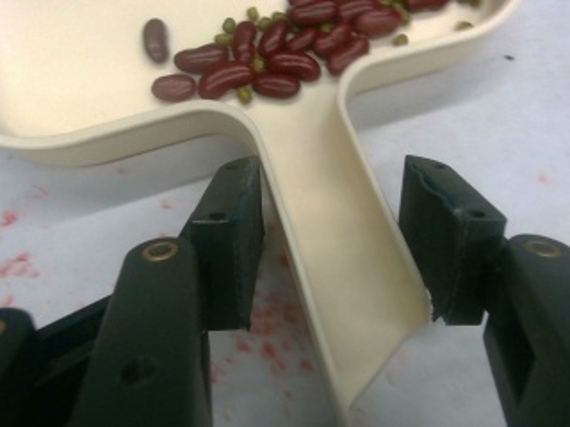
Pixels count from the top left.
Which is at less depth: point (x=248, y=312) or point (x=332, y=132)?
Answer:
Point (x=248, y=312)
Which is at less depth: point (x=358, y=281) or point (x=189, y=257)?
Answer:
Point (x=189, y=257)
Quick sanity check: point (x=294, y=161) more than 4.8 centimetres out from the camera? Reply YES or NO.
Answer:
YES
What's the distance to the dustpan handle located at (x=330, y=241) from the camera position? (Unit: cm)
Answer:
Roughly 11.3 centimetres
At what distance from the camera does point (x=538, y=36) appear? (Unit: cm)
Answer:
Roughly 13.0 centimetres
